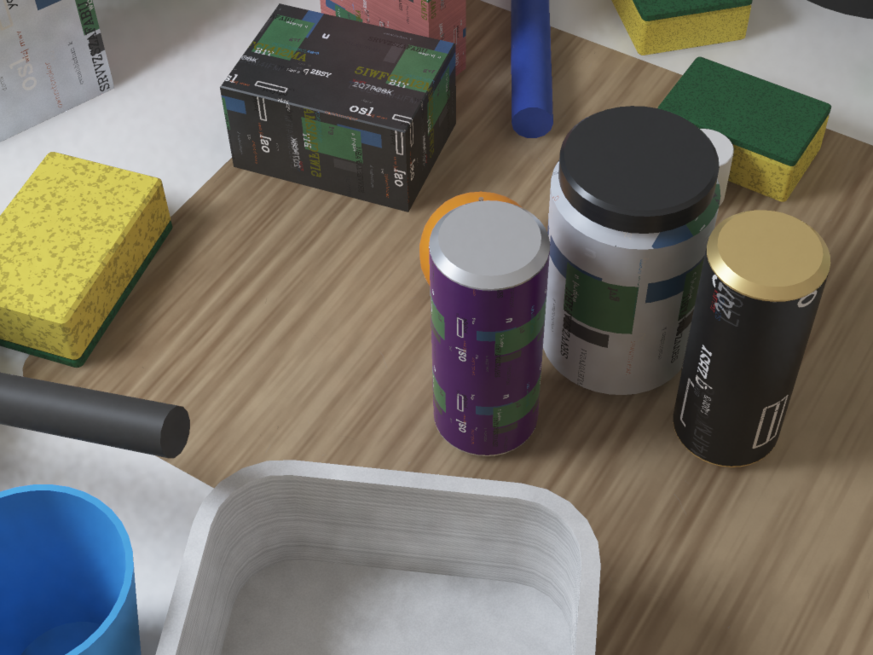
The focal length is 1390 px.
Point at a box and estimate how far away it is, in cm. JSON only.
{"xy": [341, 106], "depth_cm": 76.7}
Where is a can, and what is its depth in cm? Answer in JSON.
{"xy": [748, 335], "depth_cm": 60.5}
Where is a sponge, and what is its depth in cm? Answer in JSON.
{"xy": [75, 253], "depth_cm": 73.1}
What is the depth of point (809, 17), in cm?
91.2
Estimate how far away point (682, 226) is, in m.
0.627
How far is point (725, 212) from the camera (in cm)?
79.8
